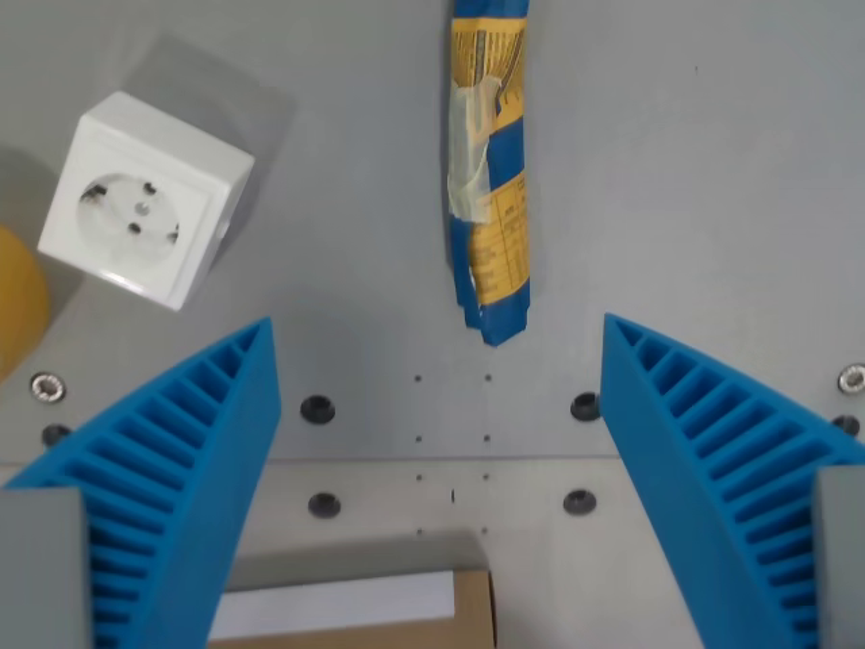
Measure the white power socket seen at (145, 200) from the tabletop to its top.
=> It's 5.1 centimeters tall.
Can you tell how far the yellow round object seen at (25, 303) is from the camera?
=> That's 37.2 centimeters.
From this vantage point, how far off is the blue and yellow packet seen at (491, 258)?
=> It's about 35.0 centimeters away.
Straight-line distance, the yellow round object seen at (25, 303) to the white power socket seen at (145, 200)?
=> I'd say 8.4 centimeters.
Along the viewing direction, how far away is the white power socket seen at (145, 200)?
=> Looks like 33.9 centimeters.
